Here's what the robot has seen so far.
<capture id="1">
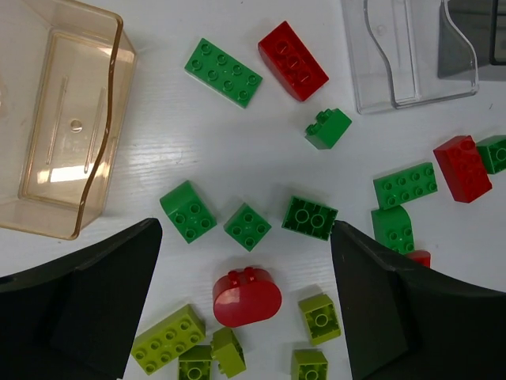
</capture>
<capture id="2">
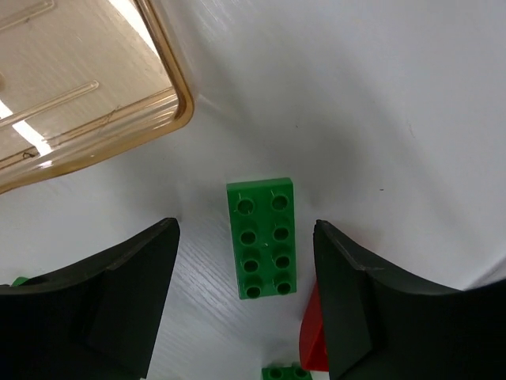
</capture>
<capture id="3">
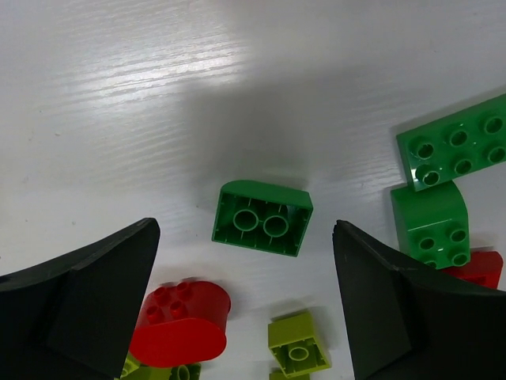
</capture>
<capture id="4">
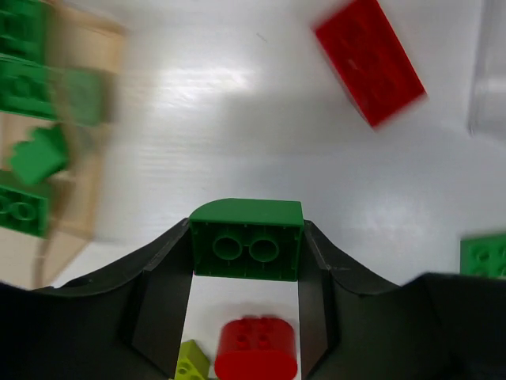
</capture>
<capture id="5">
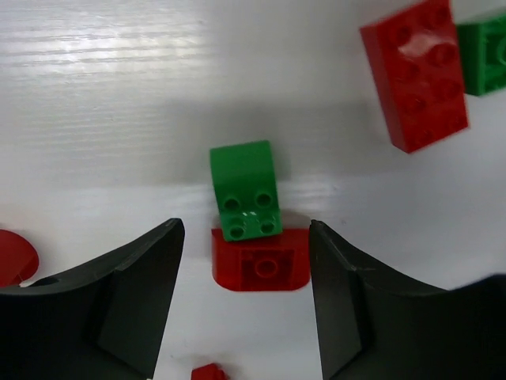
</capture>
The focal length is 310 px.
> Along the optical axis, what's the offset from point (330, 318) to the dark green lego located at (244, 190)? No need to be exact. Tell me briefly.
The gap is 0.06 meters.
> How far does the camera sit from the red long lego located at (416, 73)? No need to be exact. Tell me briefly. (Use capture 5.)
Depth: 0.14 meters.
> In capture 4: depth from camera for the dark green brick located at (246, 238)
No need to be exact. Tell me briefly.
Depth: 0.13 meters.
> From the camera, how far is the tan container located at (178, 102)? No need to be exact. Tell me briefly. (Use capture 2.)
It's about 0.14 meters away.
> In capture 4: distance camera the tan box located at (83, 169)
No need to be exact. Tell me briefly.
Maybe 0.21 meters.
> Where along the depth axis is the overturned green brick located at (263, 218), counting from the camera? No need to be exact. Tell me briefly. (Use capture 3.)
It's about 0.16 meters away.
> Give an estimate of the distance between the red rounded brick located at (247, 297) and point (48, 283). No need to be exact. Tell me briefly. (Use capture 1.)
Roughly 0.22 meters in a straight line.
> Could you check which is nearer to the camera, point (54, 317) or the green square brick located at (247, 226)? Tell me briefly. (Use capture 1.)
Point (54, 317) is nearer the lens.
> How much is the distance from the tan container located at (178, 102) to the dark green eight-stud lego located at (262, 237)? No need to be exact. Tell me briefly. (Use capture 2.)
0.07 meters or so.
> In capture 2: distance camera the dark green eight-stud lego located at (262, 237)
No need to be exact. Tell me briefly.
It's 0.15 meters away.
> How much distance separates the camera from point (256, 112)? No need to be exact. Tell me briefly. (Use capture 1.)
Roughly 0.29 meters from the viewpoint.
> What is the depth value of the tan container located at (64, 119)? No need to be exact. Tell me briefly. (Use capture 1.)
Somewhere near 0.27 meters.
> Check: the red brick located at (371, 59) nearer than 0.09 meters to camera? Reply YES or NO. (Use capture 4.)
NO
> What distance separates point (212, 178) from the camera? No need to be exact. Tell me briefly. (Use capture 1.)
0.29 meters from the camera.
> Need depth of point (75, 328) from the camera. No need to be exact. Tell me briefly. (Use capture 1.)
About 0.08 meters.
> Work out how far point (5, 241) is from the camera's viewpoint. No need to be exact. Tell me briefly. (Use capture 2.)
Estimated at 0.15 meters.
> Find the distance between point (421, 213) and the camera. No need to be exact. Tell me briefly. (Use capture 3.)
The camera is 0.16 meters from point (421, 213).
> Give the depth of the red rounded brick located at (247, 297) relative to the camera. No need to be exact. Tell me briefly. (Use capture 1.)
It's 0.28 meters away.
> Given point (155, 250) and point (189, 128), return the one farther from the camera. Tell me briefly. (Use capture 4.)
Point (189, 128) is farther.
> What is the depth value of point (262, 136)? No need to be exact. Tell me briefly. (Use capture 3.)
The camera is 0.16 meters from point (262, 136).
